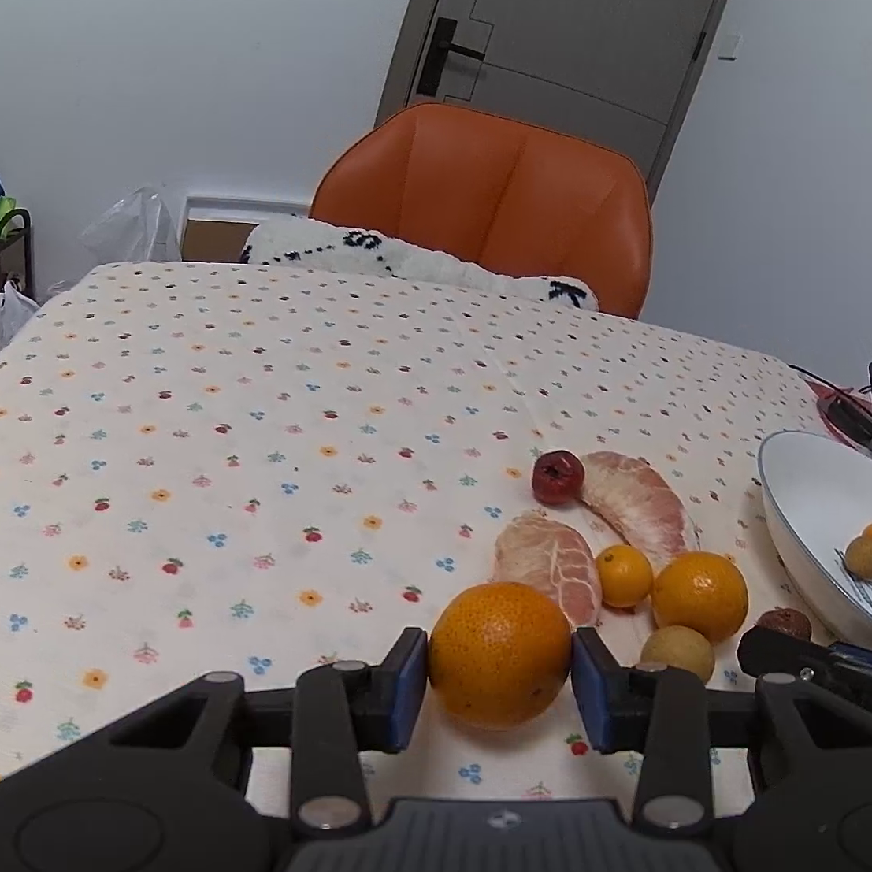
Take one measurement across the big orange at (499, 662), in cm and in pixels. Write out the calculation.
Real size ≈ 3.8 cm
Opposite edges: (499, 583), (499, 729)
Size in the image = 729 - 583 = 146 px
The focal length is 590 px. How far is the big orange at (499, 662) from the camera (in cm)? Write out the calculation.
Distance from the camera = focal length · real size / size in the image = 590 · 3.8 / 146 = 15.4 cm
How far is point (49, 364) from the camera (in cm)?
24.8
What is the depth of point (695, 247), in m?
1.480
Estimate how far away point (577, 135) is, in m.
1.477
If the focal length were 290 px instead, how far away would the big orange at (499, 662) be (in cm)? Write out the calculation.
Distance from the camera = focal length · real size / size in the image = 290 · 3.8 / 146 = 7.5 cm
